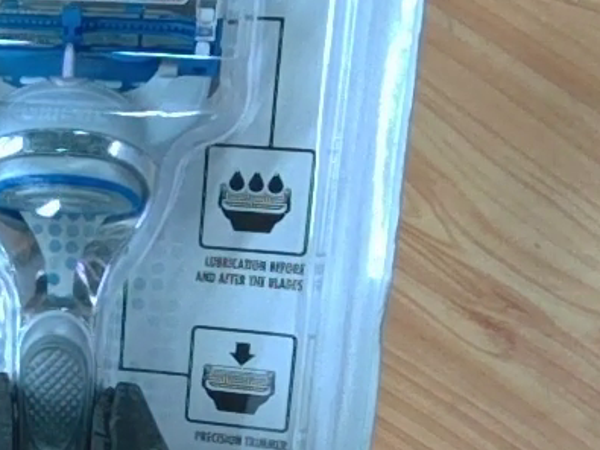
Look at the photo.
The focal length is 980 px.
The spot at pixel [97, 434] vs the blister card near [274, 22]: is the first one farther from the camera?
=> No.
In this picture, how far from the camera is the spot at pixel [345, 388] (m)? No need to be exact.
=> Around 0.15 m.
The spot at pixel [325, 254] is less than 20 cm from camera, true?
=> Yes.
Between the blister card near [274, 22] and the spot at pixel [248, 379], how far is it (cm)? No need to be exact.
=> About 5 cm apart.
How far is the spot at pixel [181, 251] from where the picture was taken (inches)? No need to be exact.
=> It's roughly 6 in from the lens.
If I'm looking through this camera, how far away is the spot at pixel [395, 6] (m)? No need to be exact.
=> 0.14 m from the camera.
